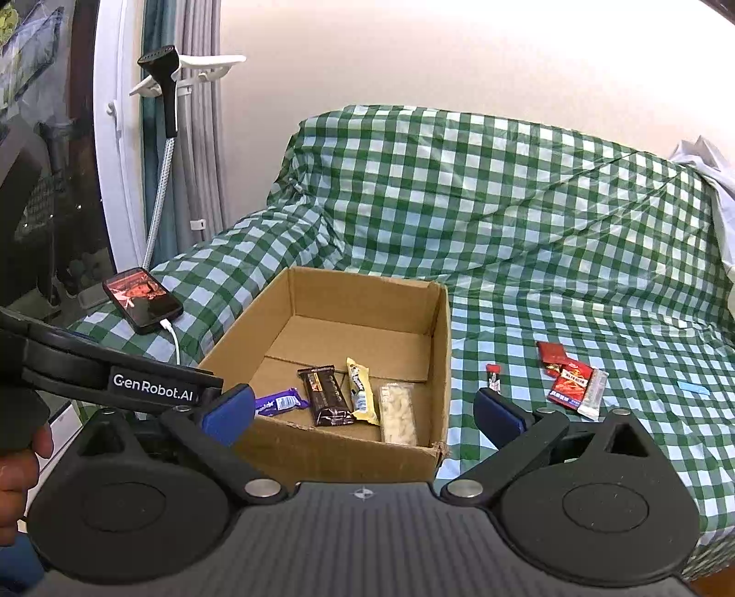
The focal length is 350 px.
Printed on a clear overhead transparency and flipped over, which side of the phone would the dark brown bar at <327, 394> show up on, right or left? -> Left.
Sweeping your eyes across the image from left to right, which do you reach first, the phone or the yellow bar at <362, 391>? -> The phone.
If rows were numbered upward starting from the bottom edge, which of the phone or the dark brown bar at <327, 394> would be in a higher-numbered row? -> The phone.
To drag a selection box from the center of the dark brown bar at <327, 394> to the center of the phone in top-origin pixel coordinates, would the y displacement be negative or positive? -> Negative.
